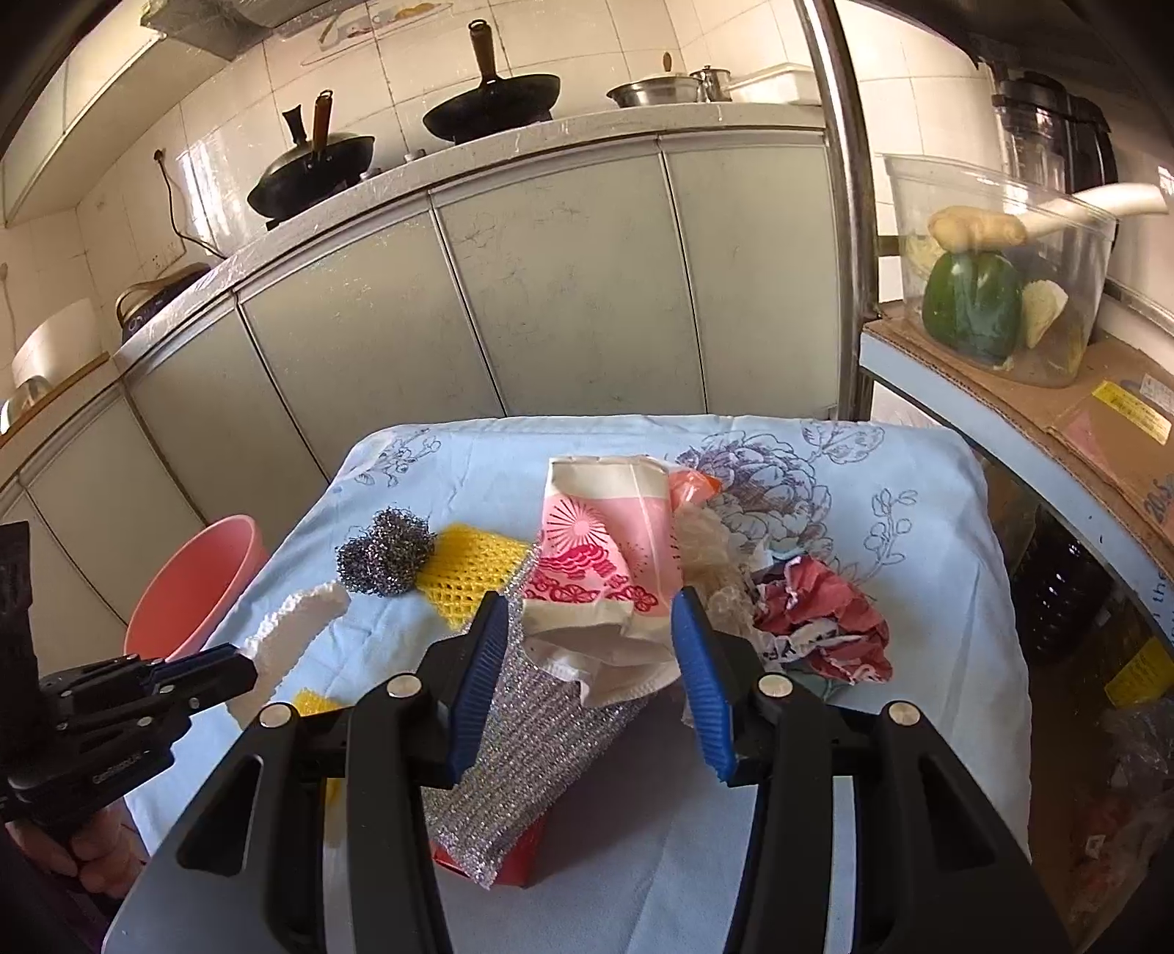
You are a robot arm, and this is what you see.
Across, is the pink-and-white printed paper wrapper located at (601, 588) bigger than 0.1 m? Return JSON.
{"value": false}
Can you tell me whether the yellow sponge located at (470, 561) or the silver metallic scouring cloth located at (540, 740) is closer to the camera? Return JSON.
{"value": "silver metallic scouring cloth"}
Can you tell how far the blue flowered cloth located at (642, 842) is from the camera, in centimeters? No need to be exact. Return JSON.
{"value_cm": 13}
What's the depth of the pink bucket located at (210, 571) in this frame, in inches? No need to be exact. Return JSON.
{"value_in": 16}
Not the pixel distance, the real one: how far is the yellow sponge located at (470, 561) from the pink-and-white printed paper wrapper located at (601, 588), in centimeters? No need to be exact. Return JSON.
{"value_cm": 13}
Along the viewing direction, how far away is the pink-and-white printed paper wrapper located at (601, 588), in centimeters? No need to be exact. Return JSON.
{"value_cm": 14}
